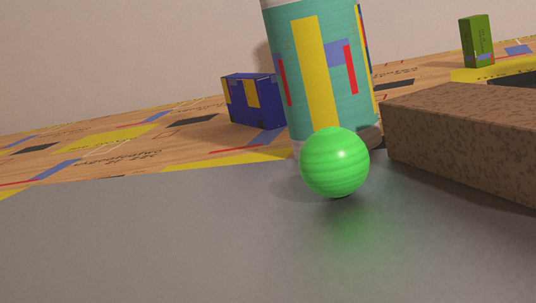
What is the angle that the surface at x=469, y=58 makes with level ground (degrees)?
90 degrees.
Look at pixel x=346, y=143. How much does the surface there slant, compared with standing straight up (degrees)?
39 degrees.
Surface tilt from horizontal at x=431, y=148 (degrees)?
90 degrees.
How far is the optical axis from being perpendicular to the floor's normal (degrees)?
13 degrees.
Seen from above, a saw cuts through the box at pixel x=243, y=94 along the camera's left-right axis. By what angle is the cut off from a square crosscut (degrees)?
21 degrees.
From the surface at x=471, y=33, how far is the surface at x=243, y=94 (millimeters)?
235 mm.
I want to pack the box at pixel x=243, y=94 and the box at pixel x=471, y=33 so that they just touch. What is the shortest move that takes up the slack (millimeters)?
209 mm.
